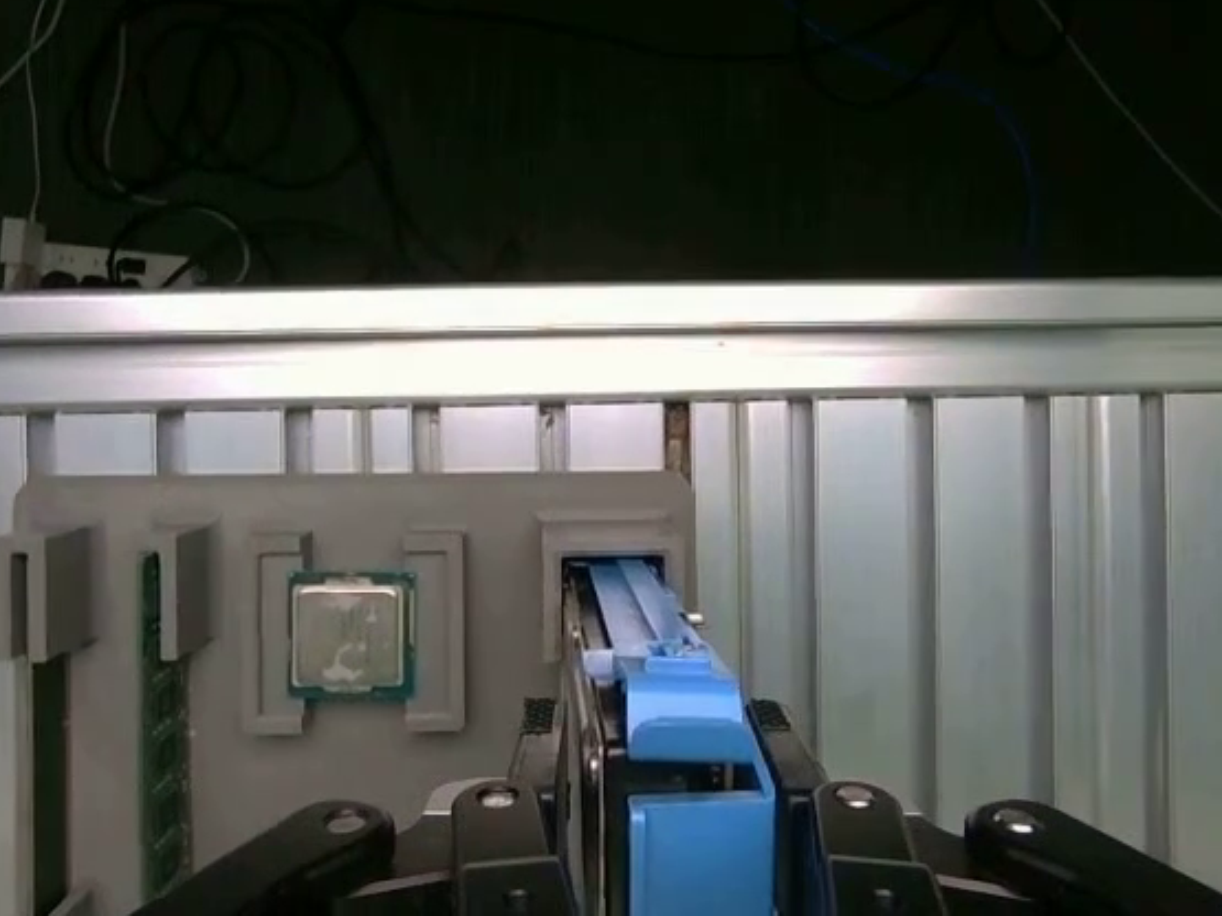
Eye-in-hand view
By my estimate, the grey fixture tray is 262 mm from the camera.
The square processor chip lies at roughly 254 mm from the camera.
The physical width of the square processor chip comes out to 36 mm.
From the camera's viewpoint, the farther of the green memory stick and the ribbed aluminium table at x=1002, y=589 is the ribbed aluminium table.
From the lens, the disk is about 139 mm away.
